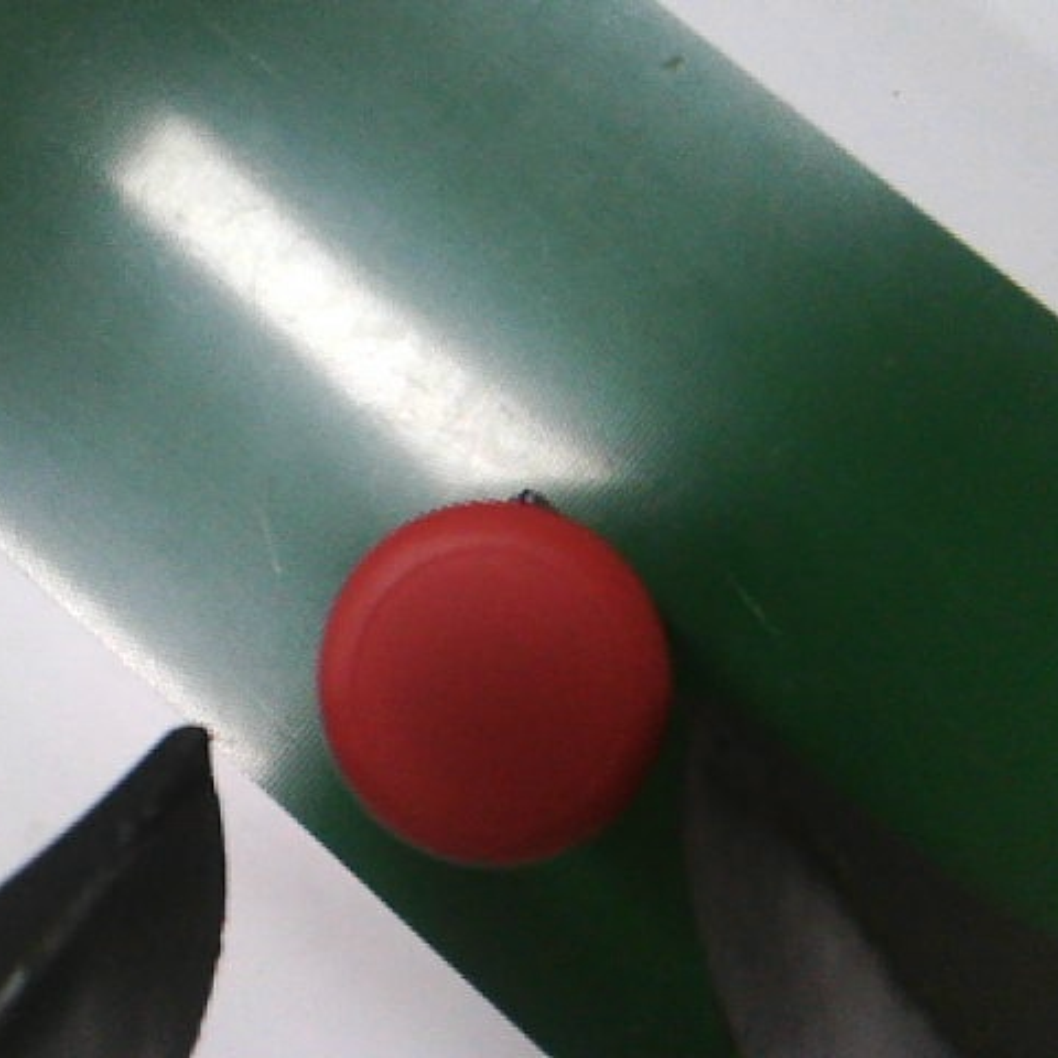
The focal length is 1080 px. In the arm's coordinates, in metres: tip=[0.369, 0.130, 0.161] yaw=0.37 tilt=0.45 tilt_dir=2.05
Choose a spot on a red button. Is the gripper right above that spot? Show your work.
Red button: at (499, 682)
Spot straight below the gripper: (472, 784)
Offset right in the picture: about 0.003 m
Offset up in the picture: about 0.012 m
Picture right, in the arm's axes = (cos(yaw), sin(yaw)) = (cos(0.37), sin(0.37)) = (0.932, 0.362)
Picture up, in the arm's axes = (-sin(yaw), cos(yaw)) = (-0.362, 0.932)
Move = offset right * picture right + offset up * picture up = 0.003 * (0.932, 0.362) + 0.012 * (-0.362, 0.932) = (-0.002, 0.012) m
New position = tip + move = (0.369, 0.130) + (-0.002, 0.012) = (0.367, 0.142) m
Length of the move = sqrt((-0.002)^2 + 0.012^2) = 0.012 m
Lined up (within 0.02 m)? 0.012 < 0.02, so yes
